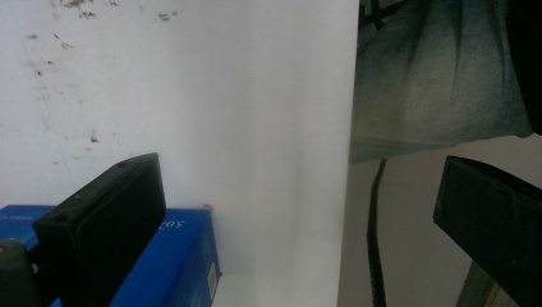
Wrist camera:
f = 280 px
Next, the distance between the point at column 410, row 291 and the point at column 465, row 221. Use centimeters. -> 137.7 cm.
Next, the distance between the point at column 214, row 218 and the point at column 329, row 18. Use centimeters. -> 22.6 cm.
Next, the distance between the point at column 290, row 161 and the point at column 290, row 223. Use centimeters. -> 7.2 cm.
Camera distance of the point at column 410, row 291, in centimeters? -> 120.1 cm.
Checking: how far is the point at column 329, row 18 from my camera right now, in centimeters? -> 22.4 cm.
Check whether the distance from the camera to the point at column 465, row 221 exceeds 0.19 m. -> No.
